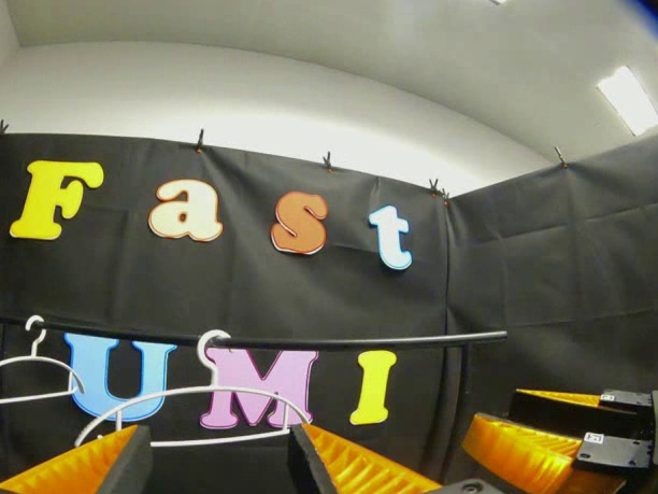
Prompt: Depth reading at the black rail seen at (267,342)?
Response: Roughly 44.4 centimetres.

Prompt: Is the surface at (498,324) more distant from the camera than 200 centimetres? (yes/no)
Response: No.

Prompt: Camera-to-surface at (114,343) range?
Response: Roughly 76.6 centimetres.

